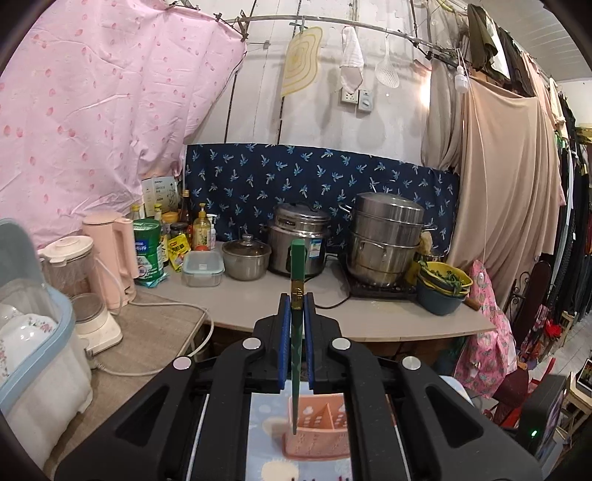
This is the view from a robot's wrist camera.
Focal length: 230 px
Quick one: depth of the surface at (207, 199)? Give it in centimeters. A rough figure will do.
=> 110
Quick one: depth of the surface at (213, 310)? Give it in centimeters. A rough figure will do.
=> 61
Quick one: depth of the surface at (258, 133)? Give it in centimeters. A rough figure will do.
=> 108
Quick one: depth of the surface at (242, 147)? Give it in centimeters. A rough figure will do.
=> 100
Quick one: depth of the surface at (152, 101)? Give it in centimeters. A rough figure will do.
=> 63
Quick one: depth of the surface at (343, 228)? Give it in centimeters. A rough figure will do.
=> 112
Give me the range from the camera to the surface at (342, 150). Give it in centimeters. A rough figure will do.
=> 110
